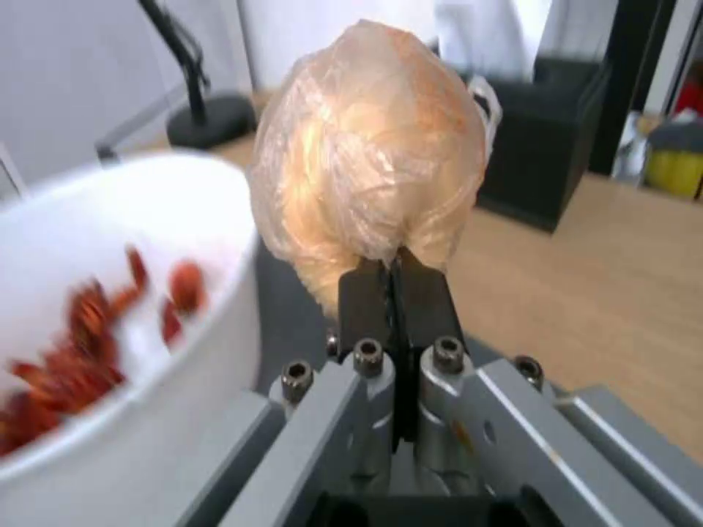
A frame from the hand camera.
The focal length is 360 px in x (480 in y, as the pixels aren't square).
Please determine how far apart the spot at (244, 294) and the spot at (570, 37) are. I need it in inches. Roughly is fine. 23 in
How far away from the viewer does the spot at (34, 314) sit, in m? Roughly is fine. 0.28 m
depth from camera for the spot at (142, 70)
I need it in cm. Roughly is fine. 89 cm
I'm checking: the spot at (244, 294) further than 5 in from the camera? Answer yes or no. yes
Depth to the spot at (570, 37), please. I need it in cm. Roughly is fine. 55 cm
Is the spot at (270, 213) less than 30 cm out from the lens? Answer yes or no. yes
